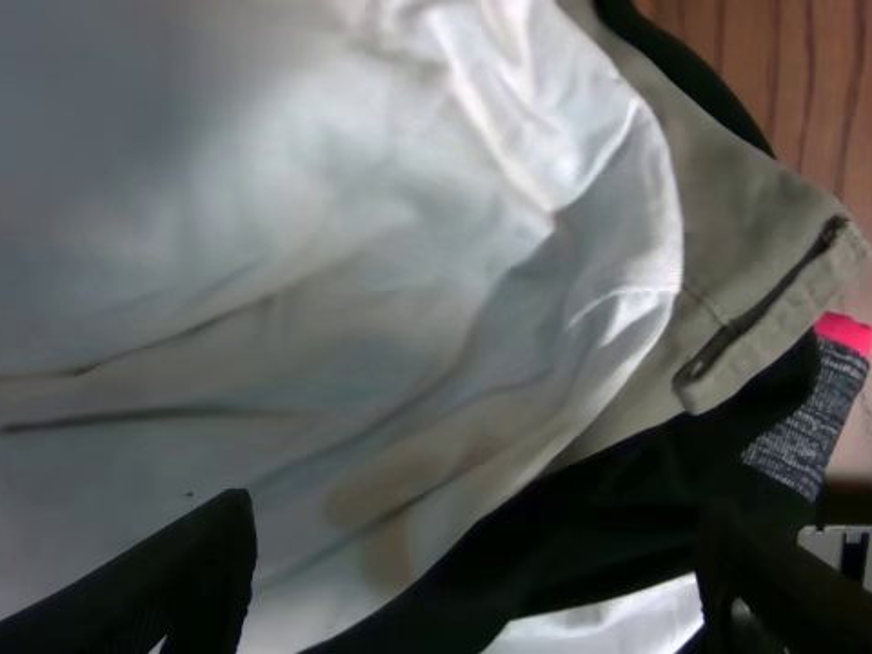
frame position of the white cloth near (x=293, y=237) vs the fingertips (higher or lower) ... higher
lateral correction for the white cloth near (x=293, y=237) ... left
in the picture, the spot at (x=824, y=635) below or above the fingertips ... below
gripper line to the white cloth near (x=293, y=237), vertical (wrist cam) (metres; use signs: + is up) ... 0.039
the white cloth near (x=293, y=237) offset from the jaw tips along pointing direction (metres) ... 0.038
